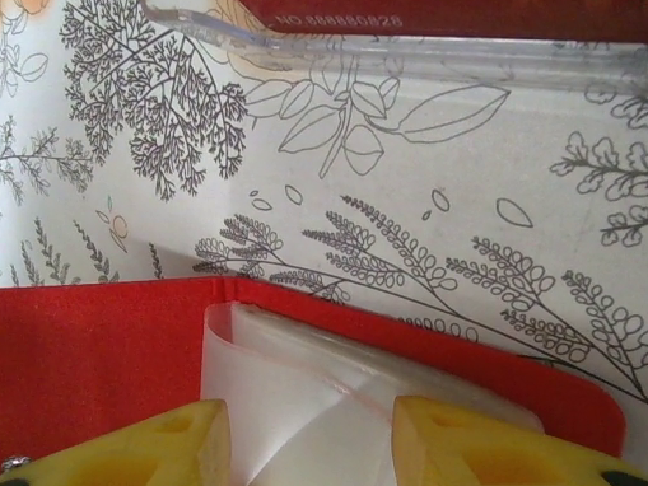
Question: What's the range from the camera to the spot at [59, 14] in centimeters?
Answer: 15.2 cm

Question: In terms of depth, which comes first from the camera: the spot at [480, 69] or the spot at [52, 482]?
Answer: The spot at [52, 482]

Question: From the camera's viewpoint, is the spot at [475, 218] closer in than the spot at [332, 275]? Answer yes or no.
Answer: Yes

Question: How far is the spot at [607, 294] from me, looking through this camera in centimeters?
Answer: 8.0 cm

